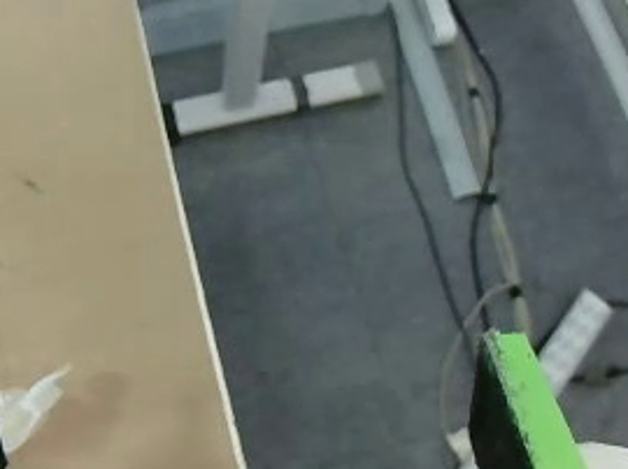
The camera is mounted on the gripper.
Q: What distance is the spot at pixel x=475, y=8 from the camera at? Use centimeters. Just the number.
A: 174.5
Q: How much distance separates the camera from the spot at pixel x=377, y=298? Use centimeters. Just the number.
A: 150.1
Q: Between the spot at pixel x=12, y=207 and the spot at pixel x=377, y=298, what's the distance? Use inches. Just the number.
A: 43.7
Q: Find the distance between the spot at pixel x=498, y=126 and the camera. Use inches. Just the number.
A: 64.8
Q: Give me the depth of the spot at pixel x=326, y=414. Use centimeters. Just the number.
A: 141.6
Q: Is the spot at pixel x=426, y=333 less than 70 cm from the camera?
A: nope
